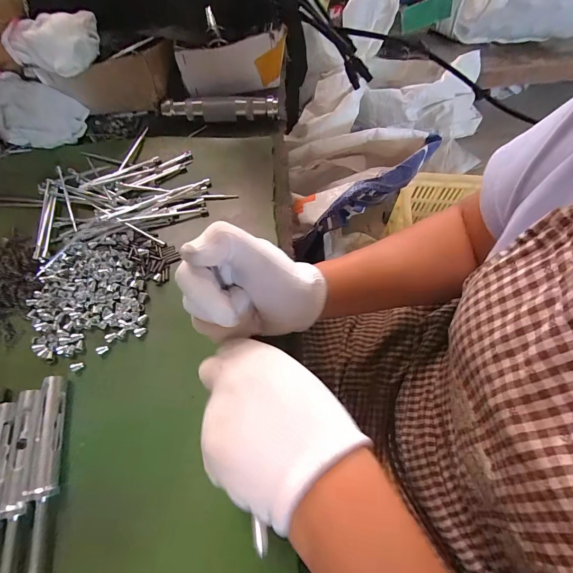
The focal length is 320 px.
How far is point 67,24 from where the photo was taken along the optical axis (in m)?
0.32

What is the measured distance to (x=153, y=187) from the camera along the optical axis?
352 millimetres

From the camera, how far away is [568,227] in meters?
0.17

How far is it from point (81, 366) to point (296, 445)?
21.9 cm

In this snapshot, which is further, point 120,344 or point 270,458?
point 120,344

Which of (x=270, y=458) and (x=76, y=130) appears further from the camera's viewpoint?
(x=76, y=130)

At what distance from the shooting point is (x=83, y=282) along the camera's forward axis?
31.0 cm

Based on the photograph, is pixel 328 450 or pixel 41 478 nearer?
pixel 328 450

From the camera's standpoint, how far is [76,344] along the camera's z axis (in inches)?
11.41

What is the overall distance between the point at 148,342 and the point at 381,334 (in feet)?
0.88

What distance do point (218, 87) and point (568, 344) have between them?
0.44 meters

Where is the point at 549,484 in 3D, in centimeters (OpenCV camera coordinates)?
(12.5, 9.4, 15.3)

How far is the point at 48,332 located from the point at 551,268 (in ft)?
1.26

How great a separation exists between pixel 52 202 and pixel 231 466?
0.34m

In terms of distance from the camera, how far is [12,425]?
25.5 centimetres

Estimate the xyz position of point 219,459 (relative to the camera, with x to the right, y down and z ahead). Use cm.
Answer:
(-3.6, 9.2, 17.0)

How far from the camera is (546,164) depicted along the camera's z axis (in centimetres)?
20.9

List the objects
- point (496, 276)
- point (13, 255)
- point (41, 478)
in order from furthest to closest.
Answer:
point (13, 255) > point (41, 478) > point (496, 276)

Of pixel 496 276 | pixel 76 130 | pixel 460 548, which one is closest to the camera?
pixel 496 276

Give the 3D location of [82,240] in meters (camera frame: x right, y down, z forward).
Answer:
(-0.209, -0.047, 0.328)

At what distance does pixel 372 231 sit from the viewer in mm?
1003

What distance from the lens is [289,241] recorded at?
331 mm

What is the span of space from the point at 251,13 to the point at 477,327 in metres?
0.41
